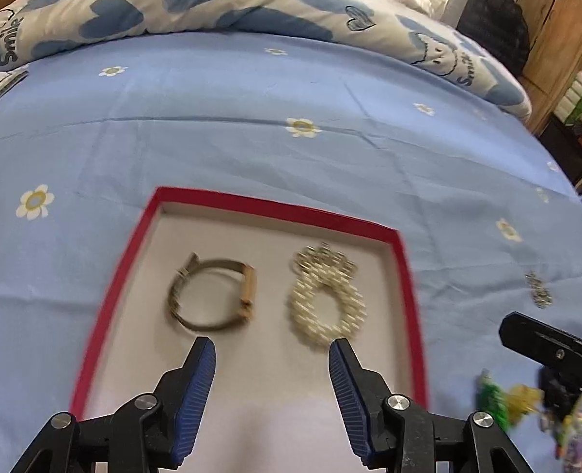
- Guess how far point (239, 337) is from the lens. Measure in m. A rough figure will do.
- 0.19 m, roughly.
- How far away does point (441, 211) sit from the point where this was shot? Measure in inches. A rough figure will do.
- It's 13 in away.
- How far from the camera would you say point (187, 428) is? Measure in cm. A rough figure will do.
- Depth: 7 cm.
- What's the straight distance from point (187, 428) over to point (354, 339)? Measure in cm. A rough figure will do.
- Somewhere around 16 cm.
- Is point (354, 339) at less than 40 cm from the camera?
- yes
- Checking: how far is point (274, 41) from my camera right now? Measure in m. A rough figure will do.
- Point (274, 41) sits about 0.58 m away.
